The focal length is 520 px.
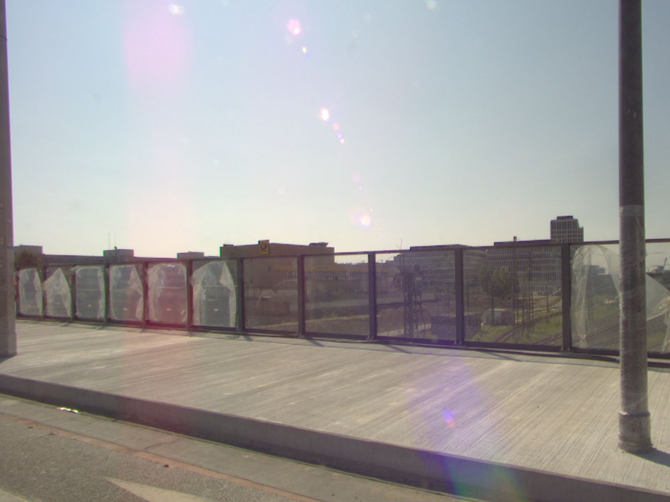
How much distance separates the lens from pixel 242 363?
8.73m

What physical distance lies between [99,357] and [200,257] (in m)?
4.85

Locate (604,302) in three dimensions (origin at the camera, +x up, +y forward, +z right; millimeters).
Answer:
(-802, 8135, 4450)

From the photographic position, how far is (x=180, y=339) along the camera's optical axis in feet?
40.0

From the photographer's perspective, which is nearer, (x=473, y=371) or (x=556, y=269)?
(x=473, y=371)

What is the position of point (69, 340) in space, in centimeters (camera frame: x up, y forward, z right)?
(-200, 1281, -606)

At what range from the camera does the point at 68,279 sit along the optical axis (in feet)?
61.0

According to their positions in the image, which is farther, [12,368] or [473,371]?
[12,368]

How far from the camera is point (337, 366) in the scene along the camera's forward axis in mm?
8097

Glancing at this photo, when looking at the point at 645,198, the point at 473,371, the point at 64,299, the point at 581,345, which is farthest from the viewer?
the point at 64,299

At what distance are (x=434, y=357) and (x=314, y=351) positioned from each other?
2.35 meters

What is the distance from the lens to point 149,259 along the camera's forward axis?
1604cm

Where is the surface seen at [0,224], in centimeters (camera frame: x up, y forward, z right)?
(45, 1086, -629)

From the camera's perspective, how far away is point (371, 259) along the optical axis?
35.9 feet

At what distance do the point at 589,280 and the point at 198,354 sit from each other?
7.00 meters

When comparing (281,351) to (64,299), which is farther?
(64,299)

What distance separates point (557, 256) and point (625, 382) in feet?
9.84

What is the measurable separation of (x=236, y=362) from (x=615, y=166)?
265 inches

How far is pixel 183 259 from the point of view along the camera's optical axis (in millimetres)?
15014

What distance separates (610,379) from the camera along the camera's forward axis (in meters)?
6.29

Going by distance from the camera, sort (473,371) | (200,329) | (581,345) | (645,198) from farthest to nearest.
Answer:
(200,329)
(581,345)
(473,371)
(645,198)

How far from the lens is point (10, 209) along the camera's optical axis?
10.9 meters

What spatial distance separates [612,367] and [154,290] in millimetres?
12616
